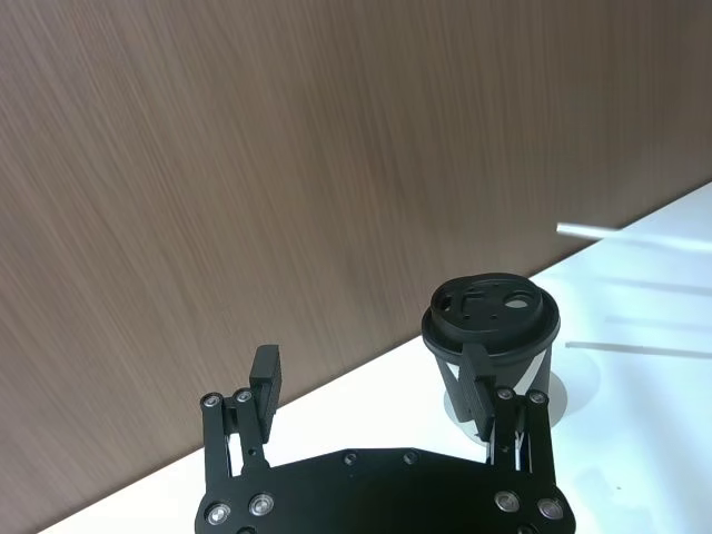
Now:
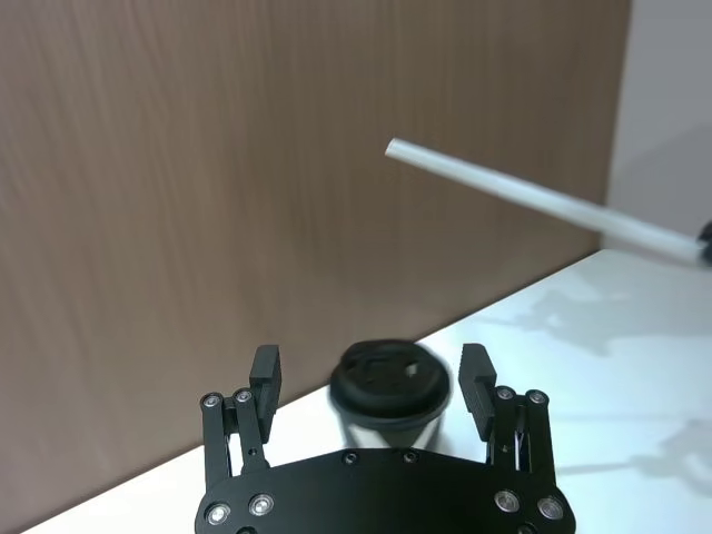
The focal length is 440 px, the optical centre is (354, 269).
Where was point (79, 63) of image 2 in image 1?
[148, 33]
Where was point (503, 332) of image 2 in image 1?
[626, 262]
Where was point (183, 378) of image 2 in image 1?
[285, 330]
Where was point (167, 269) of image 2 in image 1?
[256, 225]
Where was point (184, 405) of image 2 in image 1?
[289, 355]
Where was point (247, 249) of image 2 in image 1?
[331, 198]
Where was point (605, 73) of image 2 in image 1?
out of view
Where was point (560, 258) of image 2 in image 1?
[698, 173]
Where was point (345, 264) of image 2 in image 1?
[435, 203]
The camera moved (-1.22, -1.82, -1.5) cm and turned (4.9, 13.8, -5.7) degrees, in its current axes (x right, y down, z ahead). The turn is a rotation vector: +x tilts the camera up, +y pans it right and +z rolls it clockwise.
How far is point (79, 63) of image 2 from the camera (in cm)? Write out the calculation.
Same point in image 1: (148, 33)
Lens distortion: small
Without the rotation = (148, 33) rotated by (-4.9, -13.8, 5.7) degrees = (41, 22)
Shift in y = 22 - 63 = -41 px
Pixels from centre = 22 - 269 = -247 px
Depth = (focal length · move down - pixels from centre · move ahead) / shift = (440 · (-1.82) - (-247) · (-1.5)) / (-41) = (-800.8 - 370.5) / (-41) = -1171.3 / (-41) = 28.6 cm
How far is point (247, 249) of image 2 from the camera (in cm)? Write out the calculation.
Same point in image 1: (331, 198)
Lens distortion: small
Without the rotation = (331, 198) rotated by (-4.9, -13.8, 5.7) degrees = (228, 227)
Shift in y = 227 - 249 = -22 px
Pixels from centre = 227 - 269 = -42 px
Depth = (focal length · move down - pixels from centre · move ahead) / shift = (440 · (-1.82) - (-42) · (-1.5)) / (-22) = (-800.8 - 63) / (-22) = -863.8 / (-22) = 39.3 cm
